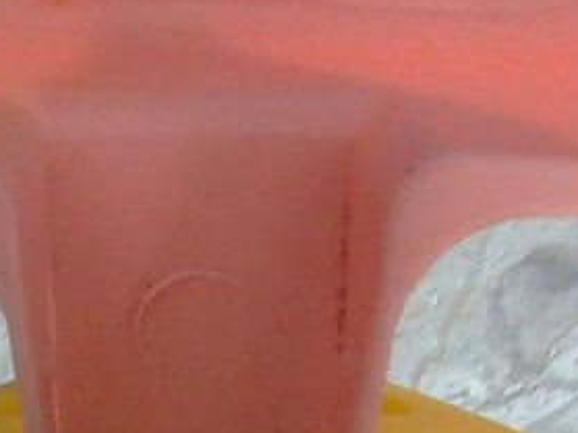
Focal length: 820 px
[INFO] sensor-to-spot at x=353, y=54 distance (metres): 0.069
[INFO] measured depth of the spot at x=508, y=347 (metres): 0.221
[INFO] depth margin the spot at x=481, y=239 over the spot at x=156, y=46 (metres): 0.136
